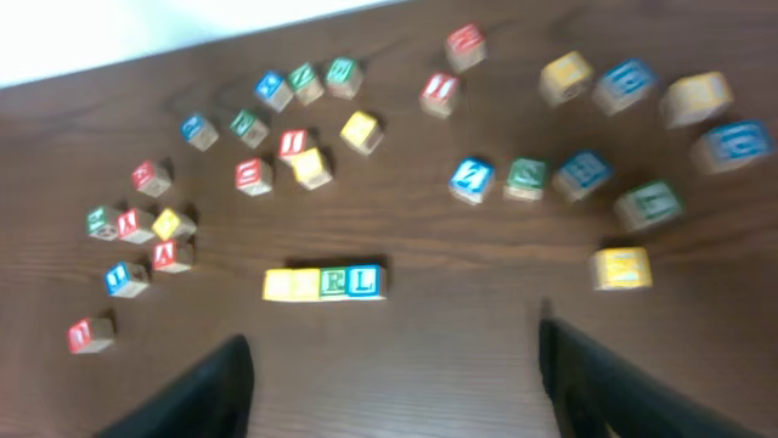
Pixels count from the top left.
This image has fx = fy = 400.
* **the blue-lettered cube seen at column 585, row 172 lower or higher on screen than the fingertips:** higher
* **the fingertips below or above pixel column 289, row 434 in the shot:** above
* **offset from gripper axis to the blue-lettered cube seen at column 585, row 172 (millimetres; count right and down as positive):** 176, 37
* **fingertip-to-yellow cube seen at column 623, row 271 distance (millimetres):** 295
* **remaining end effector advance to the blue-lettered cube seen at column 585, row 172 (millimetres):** 263
